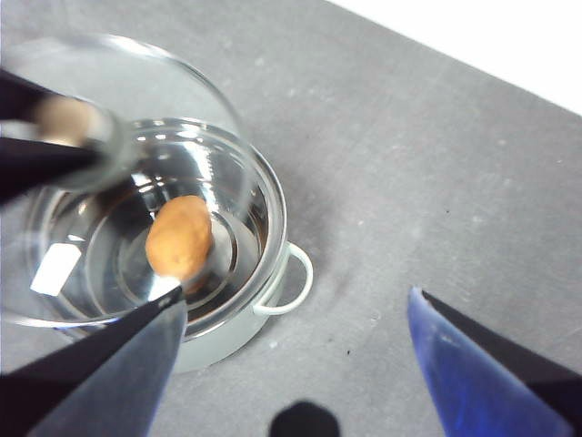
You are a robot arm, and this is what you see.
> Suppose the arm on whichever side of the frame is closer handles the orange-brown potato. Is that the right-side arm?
No
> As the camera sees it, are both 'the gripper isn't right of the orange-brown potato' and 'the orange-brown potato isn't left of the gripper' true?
No
